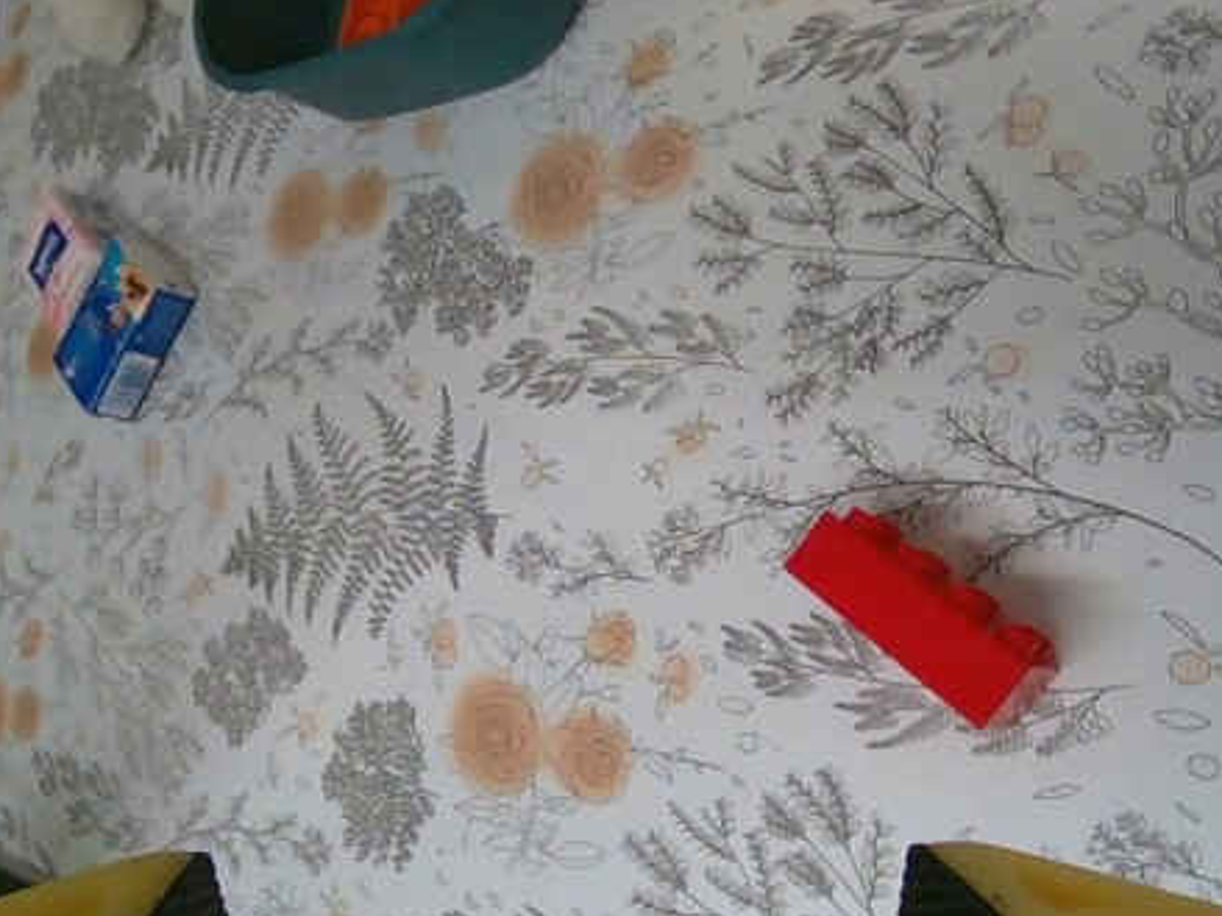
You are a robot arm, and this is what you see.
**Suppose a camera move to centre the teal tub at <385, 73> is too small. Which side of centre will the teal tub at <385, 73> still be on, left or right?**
left

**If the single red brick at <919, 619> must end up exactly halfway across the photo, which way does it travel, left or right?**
left

